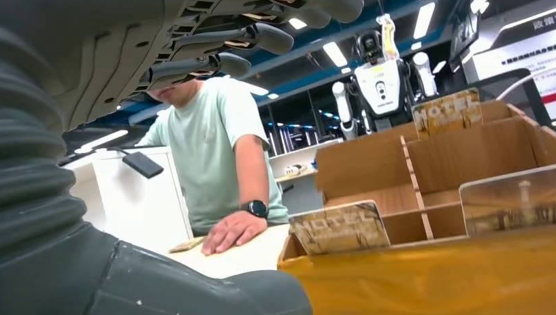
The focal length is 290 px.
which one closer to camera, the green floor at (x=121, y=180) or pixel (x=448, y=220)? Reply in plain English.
I can't spot any green floor.
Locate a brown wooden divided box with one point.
(x=427, y=175)
